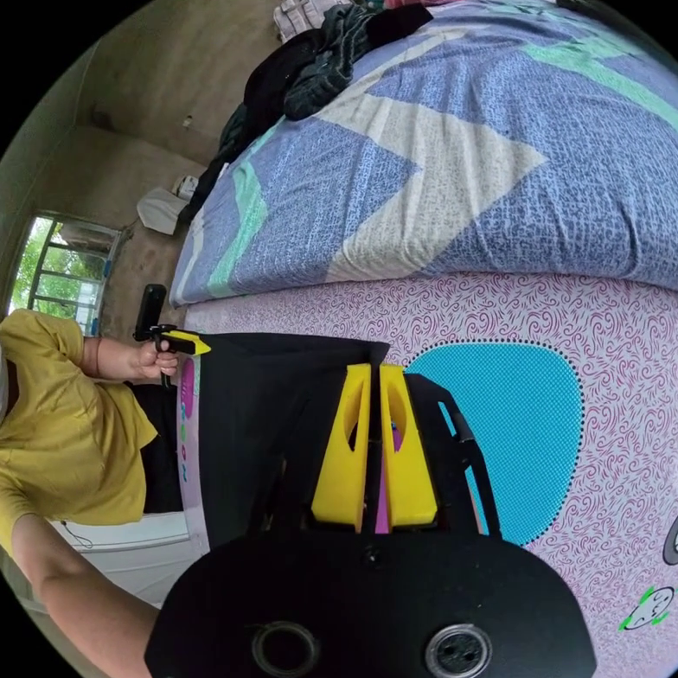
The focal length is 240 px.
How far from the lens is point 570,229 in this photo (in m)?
0.08

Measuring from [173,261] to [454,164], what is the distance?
10.244ft

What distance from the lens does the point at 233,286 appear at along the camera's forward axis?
0.33 meters

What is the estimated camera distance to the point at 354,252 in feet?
0.59

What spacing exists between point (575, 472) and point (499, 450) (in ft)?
0.19

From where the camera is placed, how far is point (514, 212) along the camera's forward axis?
103 mm

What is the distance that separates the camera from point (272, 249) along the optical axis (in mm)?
258

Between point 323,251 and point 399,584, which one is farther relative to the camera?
point 323,251

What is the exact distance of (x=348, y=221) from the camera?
18.4 centimetres

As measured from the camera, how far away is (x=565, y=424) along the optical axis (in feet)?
0.35

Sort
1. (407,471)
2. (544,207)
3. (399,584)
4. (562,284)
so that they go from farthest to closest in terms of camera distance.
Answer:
(562,284) > (544,207) > (407,471) > (399,584)

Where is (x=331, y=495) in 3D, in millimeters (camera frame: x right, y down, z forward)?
(-3, 43, 59)

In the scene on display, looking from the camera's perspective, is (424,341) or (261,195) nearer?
(424,341)

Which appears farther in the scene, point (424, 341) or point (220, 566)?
point (424, 341)

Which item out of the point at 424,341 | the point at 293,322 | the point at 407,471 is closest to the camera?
the point at 407,471

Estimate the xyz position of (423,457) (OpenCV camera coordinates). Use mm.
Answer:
(26, 37, 67)

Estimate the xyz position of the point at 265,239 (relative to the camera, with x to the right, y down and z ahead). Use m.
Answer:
(-0.089, -0.117, 0.275)

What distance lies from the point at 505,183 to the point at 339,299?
0.18m

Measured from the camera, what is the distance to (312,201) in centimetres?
22.7

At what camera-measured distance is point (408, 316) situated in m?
0.20

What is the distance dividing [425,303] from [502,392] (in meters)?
0.09

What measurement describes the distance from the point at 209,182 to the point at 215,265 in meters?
0.41

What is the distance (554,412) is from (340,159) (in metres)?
0.29
